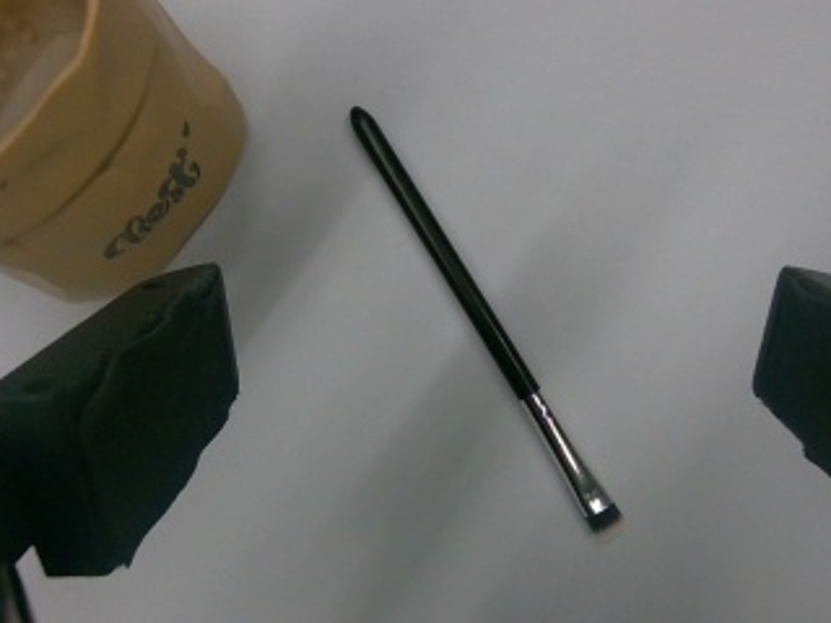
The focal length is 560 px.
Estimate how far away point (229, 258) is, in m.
0.17
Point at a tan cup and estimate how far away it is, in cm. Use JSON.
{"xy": [48, 128], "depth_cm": 10.2}
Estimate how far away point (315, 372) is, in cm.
17.4
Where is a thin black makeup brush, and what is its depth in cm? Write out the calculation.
Pixel: (479, 312)
Endpoints: (350, 112), (608, 524)
Size in pixels = √((608 − 350)² + (524 − 112)²) = 486 px
Actual size ≈ 14.9 cm
Depth = focal length × actual size / size in pixels = 560 × 14.9 / 486 = 17.2 cm
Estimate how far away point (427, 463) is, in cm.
17.2
